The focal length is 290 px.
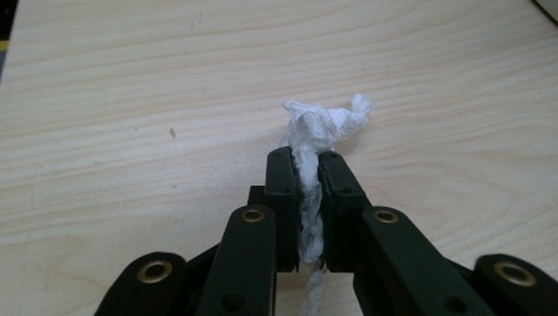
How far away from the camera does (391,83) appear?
0.525 ft

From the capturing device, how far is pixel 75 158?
0.137 metres

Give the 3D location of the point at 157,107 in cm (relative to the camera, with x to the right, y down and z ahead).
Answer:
(-6.4, -2.6, 15.0)

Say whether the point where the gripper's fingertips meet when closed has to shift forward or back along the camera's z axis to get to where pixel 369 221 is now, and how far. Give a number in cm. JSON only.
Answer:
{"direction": "back", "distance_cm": 4.3}

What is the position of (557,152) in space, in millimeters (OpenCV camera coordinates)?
(141, -3, 142)

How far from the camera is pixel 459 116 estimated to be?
15.1cm

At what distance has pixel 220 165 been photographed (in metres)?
0.137

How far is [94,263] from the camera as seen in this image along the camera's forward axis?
11.6cm

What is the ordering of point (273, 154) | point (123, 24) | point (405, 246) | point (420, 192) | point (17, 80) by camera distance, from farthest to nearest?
1. point (123, 24)
2. point (17, 80)
3. point (420, 192)
4. point (273, 154)
5. point (405, 246)

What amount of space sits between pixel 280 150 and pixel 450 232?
0.084m

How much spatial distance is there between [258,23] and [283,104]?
72 mm

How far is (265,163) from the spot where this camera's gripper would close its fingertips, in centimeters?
3.0

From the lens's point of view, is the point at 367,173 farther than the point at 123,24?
No

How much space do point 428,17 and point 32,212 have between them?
24.4 centimetres

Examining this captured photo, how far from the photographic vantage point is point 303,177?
0.096 meters

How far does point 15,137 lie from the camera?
0.141 meters

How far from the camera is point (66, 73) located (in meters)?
0.159

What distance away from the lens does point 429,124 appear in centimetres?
14.8

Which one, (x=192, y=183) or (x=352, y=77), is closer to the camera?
(x=192, y=183)

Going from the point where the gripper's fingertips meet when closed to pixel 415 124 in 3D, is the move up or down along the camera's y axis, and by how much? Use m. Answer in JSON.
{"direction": "up", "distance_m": 0.024}

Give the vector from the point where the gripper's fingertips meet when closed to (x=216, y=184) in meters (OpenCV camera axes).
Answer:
(-0.039, 0.006, 0.020)

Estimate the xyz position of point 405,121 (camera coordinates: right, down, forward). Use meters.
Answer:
(0.067, -0.019, 0.149)

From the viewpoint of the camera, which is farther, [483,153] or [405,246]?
[483,153]

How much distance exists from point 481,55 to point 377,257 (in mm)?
170

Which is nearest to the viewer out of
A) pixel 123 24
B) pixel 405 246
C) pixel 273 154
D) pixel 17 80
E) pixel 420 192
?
pixel 405 246

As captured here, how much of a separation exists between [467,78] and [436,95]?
2.5 centimetres

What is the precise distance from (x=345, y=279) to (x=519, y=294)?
2.16 inches
